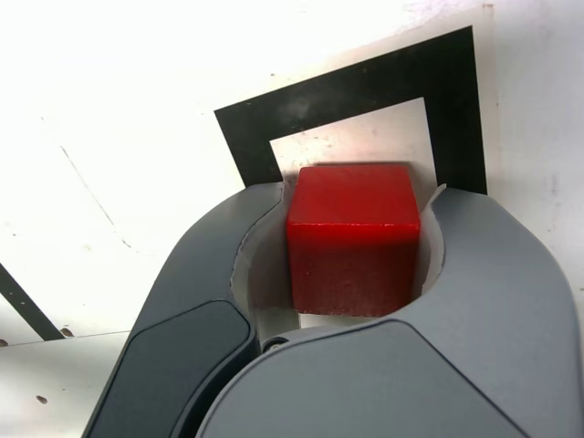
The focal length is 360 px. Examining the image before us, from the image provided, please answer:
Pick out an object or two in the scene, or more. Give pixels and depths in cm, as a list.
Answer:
- red cube [354, 238]: 10.9 cm

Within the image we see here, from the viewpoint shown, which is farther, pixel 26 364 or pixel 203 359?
pixel 26 364

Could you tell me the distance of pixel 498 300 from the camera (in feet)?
0.214

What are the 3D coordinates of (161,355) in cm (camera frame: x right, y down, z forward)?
(-2.4, 2.5, 6.6)

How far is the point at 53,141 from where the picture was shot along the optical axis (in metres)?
0.165

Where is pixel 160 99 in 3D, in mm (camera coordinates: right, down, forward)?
(-53, -50, 146)

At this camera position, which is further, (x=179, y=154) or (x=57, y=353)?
(x=57, y=353)

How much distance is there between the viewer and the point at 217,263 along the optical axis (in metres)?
0.086

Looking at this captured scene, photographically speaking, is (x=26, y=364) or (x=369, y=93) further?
(x=26, y=364)

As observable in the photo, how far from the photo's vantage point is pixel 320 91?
0.442ft

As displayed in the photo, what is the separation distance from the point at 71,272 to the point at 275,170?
143 mm

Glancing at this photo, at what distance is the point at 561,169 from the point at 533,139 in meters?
0.017

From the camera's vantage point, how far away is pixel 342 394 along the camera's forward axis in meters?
0.053

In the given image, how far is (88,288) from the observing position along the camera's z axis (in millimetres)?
212

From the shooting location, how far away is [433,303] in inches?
2.61

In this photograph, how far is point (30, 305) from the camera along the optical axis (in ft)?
0.755

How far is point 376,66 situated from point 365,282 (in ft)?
0.251
